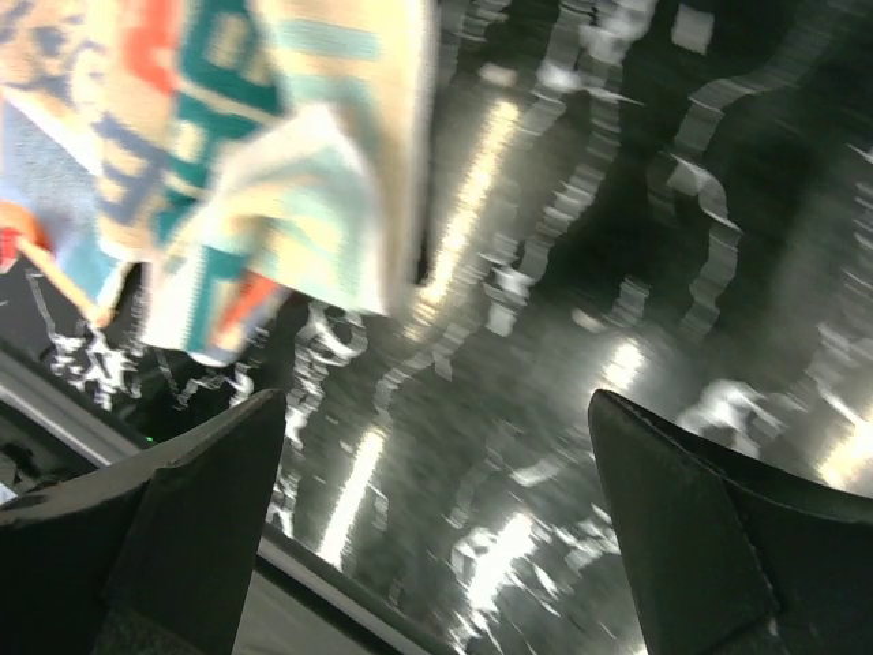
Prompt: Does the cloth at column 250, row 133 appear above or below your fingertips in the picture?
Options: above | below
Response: above

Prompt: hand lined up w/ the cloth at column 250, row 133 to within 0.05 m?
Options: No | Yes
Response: No

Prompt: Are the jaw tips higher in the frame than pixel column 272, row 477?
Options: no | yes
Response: yes

